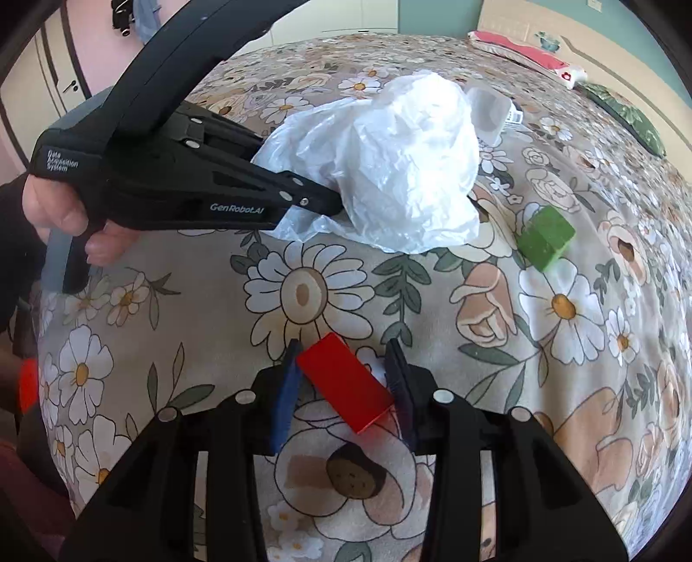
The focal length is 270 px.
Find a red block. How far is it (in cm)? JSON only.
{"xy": [347, 385], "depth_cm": 9.5}
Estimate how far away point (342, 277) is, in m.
0.144
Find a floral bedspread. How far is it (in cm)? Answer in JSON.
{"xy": [130, 330], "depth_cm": 12.5}
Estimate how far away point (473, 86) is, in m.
0.204
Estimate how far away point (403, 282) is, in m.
0.141
